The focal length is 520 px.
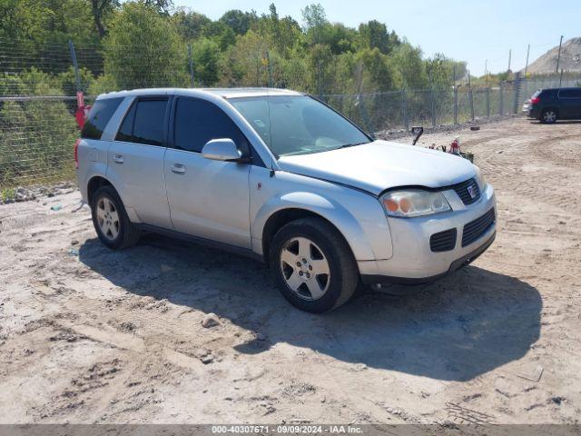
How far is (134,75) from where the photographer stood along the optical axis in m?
15.6

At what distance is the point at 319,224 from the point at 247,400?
143 centimetres

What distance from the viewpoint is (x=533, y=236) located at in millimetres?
6043

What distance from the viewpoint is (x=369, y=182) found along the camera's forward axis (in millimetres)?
3846

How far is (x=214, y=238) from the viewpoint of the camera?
16.0ft

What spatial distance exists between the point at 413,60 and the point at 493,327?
34.9m

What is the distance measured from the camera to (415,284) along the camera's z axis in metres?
3.84

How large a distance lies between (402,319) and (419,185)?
106 cm

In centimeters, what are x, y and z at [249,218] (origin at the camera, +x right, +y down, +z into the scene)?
(-35, 0, 449)

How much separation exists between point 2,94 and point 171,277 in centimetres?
1098

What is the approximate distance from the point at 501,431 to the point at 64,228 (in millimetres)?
6324

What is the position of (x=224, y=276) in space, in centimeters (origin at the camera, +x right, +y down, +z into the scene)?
(-65, 58, 520)

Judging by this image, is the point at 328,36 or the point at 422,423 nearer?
the point at 422,423

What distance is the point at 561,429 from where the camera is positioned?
2.76m

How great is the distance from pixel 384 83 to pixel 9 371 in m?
36.2

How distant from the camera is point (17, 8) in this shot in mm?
33562

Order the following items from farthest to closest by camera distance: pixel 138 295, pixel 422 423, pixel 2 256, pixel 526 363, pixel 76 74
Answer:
pixel 76 74 > pixel 2 256 > pixel 138 295 > pixel 526 363 > pixel 422 423

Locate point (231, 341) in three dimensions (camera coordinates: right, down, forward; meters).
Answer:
(-0.44, 0.91, 3.87)

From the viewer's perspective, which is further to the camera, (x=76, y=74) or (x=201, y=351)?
(x=76, y=74)

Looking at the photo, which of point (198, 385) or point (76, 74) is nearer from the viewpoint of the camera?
point (198, 385)

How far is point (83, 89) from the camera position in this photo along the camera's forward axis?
1678 centimetres

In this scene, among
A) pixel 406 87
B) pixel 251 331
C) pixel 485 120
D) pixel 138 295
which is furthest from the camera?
pixel 406 87

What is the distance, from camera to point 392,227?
12.3ft
